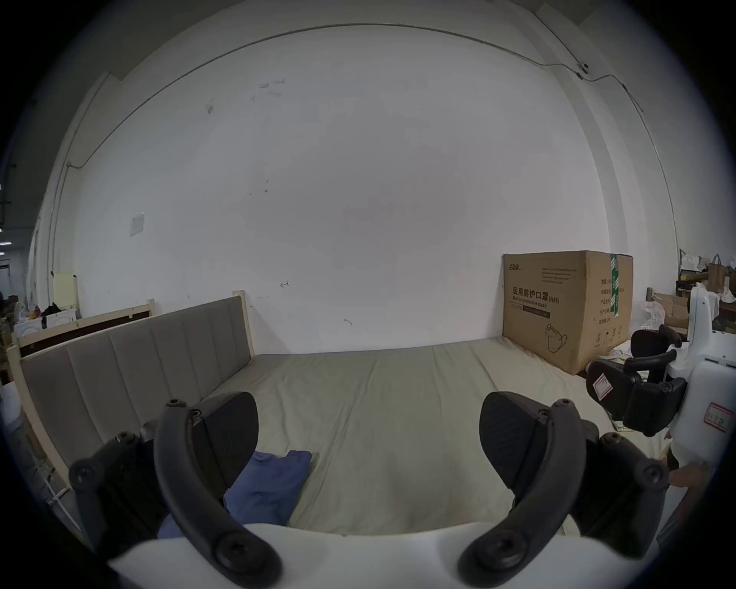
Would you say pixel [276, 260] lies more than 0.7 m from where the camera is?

Yep.

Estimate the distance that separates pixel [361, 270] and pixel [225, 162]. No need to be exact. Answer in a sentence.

I'd say 1.12 m.

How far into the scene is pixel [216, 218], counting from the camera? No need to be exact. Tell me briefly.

Around 1.05 m.

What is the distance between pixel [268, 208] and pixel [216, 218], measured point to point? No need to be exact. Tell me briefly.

About 0.37 m, straight-line.

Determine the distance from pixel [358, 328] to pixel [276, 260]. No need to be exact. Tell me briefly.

Straight line: 0.58 m.

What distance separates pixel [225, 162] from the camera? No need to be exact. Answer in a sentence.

Pixel [225, 162] sits about 1.01 m away.

